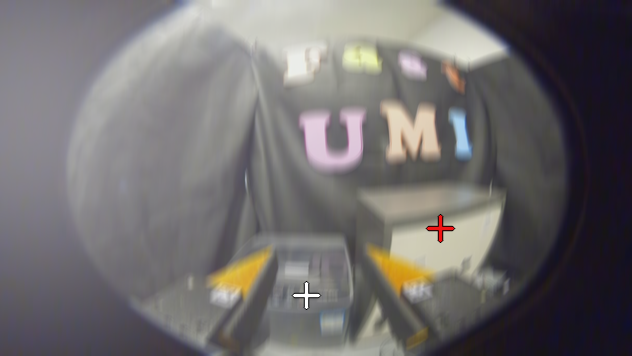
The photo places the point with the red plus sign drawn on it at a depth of 9 in.
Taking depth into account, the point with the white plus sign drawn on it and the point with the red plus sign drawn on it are 13 in apart.
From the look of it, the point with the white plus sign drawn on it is 12 in from the camera.
